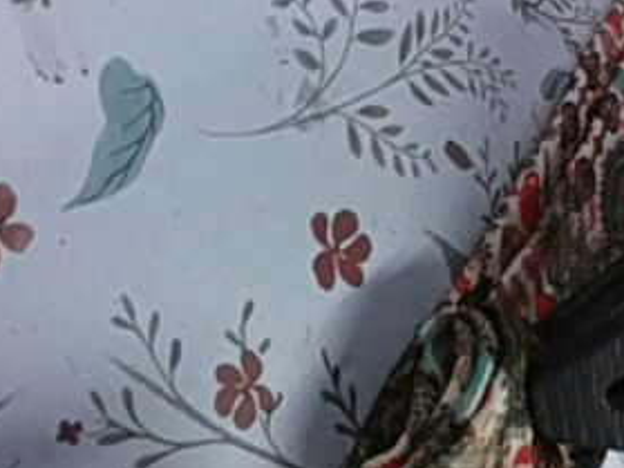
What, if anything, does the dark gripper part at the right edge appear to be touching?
It appears to be against the bunched, multicoloured patterned fabric.

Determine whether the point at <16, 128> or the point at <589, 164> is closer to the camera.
point at <16, 128>

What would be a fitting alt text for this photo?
A blurry close-up of a pale surface printed with flowers and leaves, beside a bunched patterned fabric and a dark gripper part.

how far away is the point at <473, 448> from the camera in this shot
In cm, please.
12.8

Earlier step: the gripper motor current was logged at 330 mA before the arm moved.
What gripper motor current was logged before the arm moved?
330 mA

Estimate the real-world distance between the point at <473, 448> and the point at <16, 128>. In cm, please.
9.2

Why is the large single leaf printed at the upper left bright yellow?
It isn't yellow; it's a muted teal.

